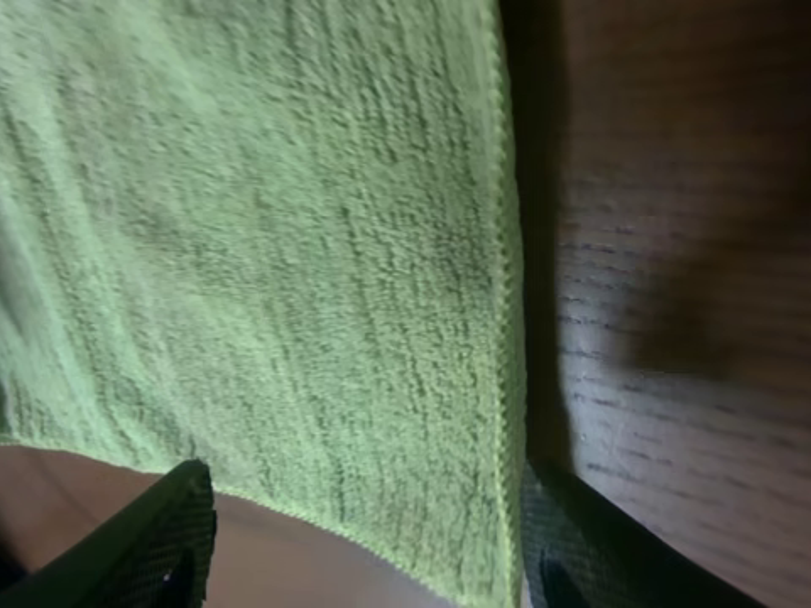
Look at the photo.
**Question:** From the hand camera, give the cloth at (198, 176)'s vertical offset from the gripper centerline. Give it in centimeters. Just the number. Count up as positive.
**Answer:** 4.2

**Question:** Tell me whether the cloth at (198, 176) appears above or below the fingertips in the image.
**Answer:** above

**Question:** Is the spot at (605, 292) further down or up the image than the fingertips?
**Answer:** up

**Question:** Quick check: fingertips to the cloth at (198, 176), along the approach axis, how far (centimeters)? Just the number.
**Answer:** 7.0

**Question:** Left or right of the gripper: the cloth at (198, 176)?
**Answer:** left

